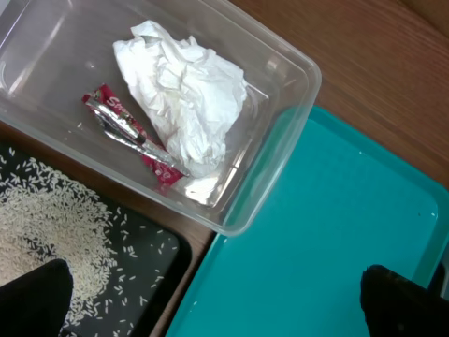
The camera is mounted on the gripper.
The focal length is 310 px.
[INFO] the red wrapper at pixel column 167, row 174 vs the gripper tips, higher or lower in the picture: higher
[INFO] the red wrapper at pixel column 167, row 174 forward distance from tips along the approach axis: 232 millimeters
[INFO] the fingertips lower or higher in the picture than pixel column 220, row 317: higher
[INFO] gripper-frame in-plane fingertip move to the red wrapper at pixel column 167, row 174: left 57 millimeters, down 83 millimeters
